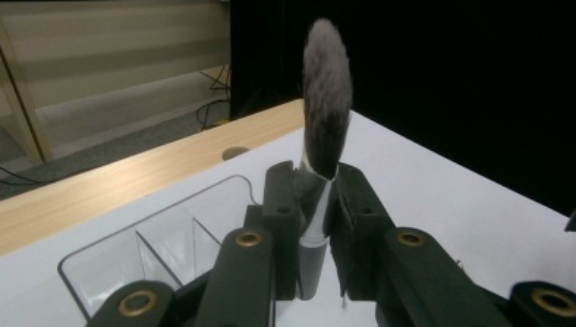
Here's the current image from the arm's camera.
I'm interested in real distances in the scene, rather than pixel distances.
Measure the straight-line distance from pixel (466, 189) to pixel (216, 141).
About 37.3 cm apart.
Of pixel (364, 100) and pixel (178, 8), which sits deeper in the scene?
It's pixel (178, 8).
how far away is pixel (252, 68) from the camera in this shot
The depth is 139.2 cm.
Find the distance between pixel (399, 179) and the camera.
Approximately 44.8 cm.
